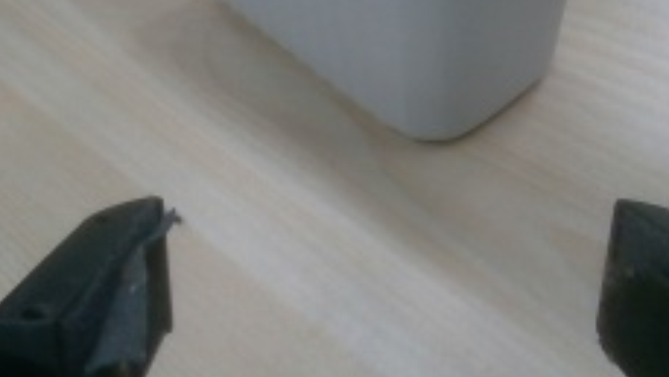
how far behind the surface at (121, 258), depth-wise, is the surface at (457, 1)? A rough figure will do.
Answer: 9 centimetres
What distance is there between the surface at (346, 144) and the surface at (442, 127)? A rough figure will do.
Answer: 3 centimetres
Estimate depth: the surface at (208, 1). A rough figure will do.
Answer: 27 centimetres
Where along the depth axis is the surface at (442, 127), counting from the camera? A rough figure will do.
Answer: 20 centimetres
